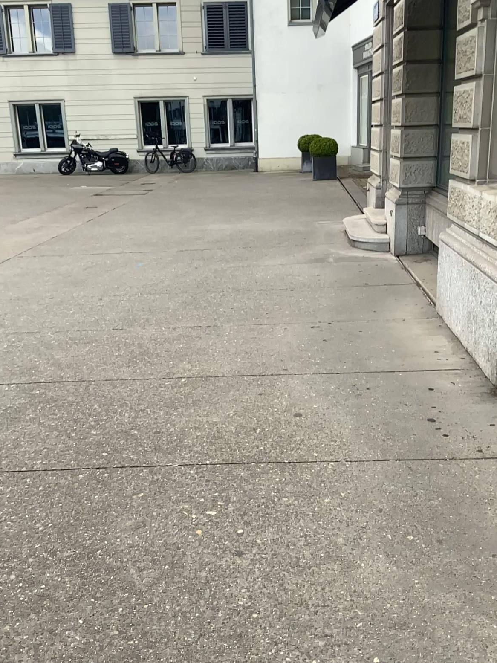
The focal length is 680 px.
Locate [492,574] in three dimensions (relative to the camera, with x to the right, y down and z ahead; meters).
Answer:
(0.83, 0.83, 2.30)

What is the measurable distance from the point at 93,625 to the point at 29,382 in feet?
7.75

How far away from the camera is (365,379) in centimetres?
410

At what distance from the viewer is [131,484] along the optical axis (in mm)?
3014

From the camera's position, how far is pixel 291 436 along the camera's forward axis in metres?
3.38

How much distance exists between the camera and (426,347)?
467 cm

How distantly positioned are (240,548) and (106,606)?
1.70ft

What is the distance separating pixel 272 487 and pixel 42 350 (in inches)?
98.6

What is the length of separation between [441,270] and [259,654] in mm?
3275

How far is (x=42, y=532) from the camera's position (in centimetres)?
269

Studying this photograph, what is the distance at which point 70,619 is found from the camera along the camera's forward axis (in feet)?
7.23

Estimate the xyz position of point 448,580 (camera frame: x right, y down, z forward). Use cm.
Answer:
(67, 84, 228)

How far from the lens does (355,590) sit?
2258mm

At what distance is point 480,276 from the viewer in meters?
4.02

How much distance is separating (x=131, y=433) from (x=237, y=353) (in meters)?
1.31

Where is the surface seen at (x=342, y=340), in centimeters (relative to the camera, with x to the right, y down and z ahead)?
(67, 7, 486)

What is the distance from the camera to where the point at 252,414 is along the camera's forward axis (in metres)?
3.66

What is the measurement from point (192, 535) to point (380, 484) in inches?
33.3
